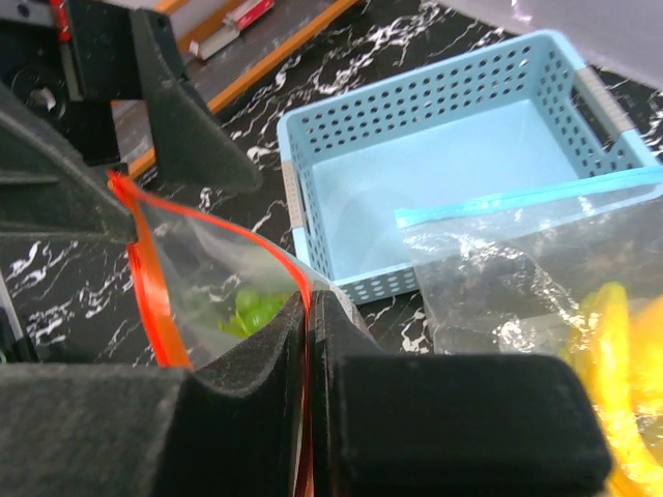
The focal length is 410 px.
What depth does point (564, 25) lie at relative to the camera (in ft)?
1.57

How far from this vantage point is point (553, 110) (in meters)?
0.42

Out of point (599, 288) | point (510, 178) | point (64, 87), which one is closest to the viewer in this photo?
point (64, 87)

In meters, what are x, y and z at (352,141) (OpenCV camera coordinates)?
(0.024, -0.131, 0.480)

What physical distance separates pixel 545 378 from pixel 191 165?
0.24 meters

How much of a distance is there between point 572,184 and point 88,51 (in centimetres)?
32.9

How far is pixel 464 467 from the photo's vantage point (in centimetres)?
3.4

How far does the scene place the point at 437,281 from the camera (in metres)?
0.30

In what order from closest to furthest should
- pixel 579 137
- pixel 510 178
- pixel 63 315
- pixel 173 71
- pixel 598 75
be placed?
pixel 173 71, pixel 579 137, pixel 510 178, pixel 598 75, pixel 63 315

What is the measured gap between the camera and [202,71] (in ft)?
2.08

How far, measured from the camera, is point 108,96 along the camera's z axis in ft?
0.74

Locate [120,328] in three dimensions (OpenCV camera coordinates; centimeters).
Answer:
(-24.4, 8.8, 46.7)

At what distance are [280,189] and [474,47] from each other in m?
0.31

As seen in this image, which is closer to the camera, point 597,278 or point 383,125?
point 597,278

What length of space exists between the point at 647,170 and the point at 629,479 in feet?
0.71

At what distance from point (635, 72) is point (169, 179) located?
0.50 meters

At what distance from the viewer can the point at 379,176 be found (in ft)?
1.54

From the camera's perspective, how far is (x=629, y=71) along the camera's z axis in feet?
1.47

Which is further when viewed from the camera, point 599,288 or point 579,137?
point 579,137

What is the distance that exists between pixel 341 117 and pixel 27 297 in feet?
1.52

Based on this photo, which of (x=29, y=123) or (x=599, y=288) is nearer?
(x=29, y=123)

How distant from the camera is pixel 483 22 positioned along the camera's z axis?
540mm

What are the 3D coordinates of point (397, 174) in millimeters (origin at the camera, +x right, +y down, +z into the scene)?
(74, -89, 465)
